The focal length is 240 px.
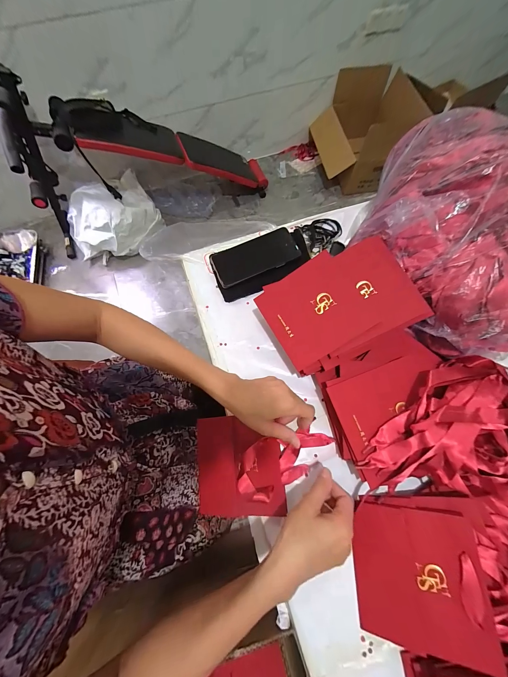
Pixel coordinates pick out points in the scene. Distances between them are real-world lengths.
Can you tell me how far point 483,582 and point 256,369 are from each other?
0.377 m

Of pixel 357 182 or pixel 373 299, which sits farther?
pixel 357 182

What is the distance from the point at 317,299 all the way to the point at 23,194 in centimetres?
191.7

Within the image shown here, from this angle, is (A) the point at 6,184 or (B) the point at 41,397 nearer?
(B) the point at 41,397

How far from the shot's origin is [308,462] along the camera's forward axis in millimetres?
374

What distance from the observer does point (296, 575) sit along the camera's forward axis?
0.264m

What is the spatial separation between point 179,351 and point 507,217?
48.0 centimetres

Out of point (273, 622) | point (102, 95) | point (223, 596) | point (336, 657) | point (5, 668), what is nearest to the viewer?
point (5, 668)

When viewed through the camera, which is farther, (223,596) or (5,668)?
(223,596)

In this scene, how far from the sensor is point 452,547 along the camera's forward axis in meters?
0.294

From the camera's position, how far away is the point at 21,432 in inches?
7.43

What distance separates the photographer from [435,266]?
341 millimetres

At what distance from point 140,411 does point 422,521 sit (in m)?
0.435

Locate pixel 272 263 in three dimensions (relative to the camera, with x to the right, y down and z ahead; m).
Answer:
(0.035, -0.145, 0.467)

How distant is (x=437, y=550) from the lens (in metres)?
0.300

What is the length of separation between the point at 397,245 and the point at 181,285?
124.3cm

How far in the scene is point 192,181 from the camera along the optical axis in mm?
1539

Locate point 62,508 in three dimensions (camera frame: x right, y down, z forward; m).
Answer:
(-0.160, 0.142, 0.202)

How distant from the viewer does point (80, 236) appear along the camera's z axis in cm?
136.2

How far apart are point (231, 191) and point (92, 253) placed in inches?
36.66

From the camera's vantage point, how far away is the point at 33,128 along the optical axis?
111.2cm

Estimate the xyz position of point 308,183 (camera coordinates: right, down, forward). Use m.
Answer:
(0.359, -1.029, 1.606)

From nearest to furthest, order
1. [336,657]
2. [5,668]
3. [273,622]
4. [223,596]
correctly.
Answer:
[5,668] → [223,596] → [336,657] → [273,622]
